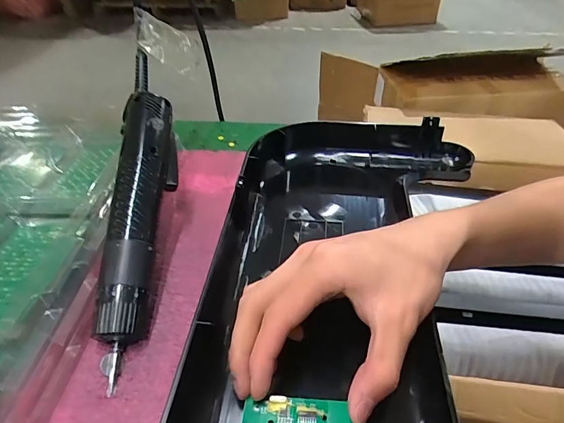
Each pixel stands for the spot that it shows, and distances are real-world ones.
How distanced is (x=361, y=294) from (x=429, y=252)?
5.3cm

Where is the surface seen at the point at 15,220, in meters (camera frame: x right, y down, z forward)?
(-0.210, 0.007, 0.322)

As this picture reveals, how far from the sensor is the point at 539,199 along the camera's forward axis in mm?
309

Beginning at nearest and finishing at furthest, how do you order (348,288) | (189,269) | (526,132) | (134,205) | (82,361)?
1. (348,288)
2. (82,361)
3. (134,205)
4. (189,269)
5. (526,132)

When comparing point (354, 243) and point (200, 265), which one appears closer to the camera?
point (354, 243)

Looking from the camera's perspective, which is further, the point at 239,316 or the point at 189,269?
the point at 189,269

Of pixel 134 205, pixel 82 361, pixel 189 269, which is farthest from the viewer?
pixel 189 269

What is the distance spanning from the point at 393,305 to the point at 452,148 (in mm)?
238

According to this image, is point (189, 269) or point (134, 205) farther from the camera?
point (189, 269)

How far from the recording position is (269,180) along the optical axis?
1.279ft

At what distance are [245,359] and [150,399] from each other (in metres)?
0.065

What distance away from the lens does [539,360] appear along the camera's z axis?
58.4 cm

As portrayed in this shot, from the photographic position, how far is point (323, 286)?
21.9 cm

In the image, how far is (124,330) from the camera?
25.2cm

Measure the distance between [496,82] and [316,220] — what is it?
42.07 inches

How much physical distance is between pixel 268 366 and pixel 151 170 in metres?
0.172

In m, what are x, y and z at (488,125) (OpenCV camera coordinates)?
(0.555, -0.230, 1.096)

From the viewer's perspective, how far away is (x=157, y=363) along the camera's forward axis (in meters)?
0.257

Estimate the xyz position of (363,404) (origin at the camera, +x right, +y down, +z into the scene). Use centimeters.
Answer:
(4.2, 10.0, 21.0)

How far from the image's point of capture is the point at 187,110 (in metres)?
1.674

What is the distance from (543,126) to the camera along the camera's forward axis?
3.630 ft

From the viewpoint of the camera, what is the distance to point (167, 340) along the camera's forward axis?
0.270 metres

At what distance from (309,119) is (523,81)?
1.626m
